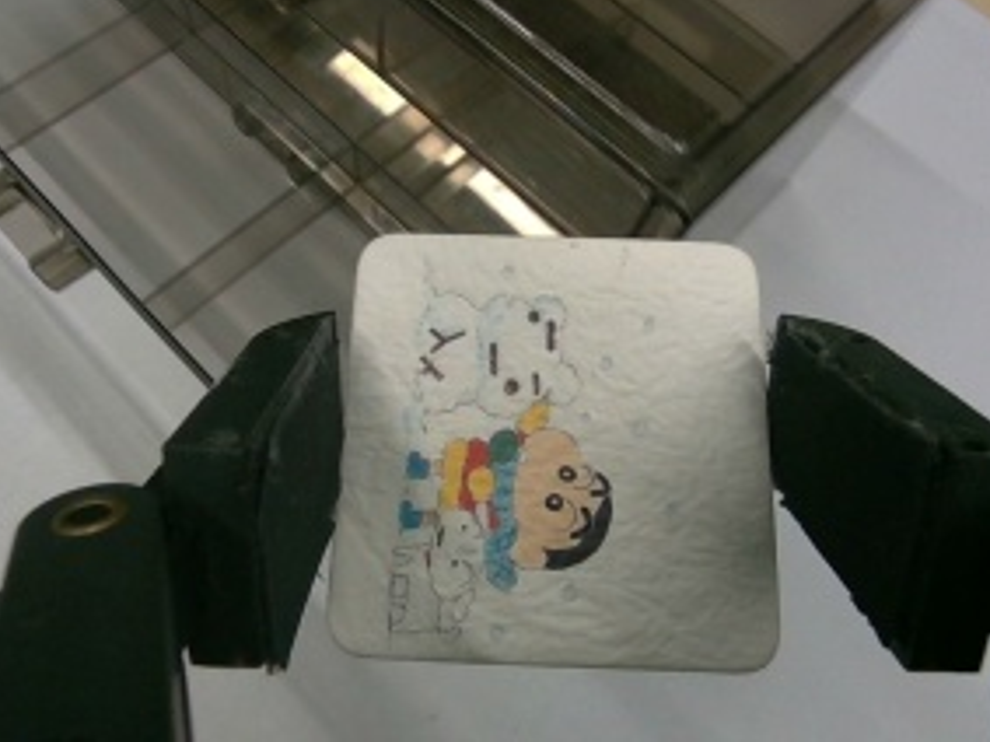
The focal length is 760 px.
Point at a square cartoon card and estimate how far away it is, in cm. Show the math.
Location: (554, 516)
Endpoints: (552, 664), (567, 244)
Apparent size = sqrt((567 - 552)^2 + (664 - 244)^2) = 420 px
Physical size: about 4.8 cm
Distance from the camera = focal length * physical size / apparent size = 760 * 4.8 / 420 = 8.7 cm
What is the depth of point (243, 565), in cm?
6.5
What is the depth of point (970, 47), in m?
0.32
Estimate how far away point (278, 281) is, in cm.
23.0
